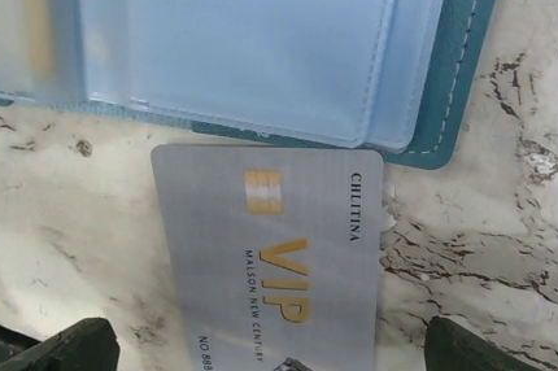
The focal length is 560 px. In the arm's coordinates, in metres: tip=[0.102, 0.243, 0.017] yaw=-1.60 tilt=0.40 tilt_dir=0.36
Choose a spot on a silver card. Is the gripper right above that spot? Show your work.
Silver card: at (279, 270)
Where the gripper would land: (273, 314)
Offset right in the image ~ 0.002 m
Offset up in the image ~ 0.015 m
Image right, in the arm's axes = (cos(yaw), sin(yaw)) = (cos(-1.60), sin(-1.60)) = (-0.029, -1.000)
Image up, in the arm's axes = (-sin(yaw), cos(yaw)) = (1.000, -0.029)
Move = offset right * image right + offset up * image up = 0.002 * (-0.029, -1.000) + 0.015 * (1.000, -0.029) = (0.015, -0.002) m
Target = tip + move = (0.102, 0.243) + (0.015, -0.002) = (0.117, 0.241) m
Length of the move = sqrt(0.015**2 + (-0.002)**2) = 0.015 m
Lined up (within 0.02 m)? 0.015 < 0.02, so yes
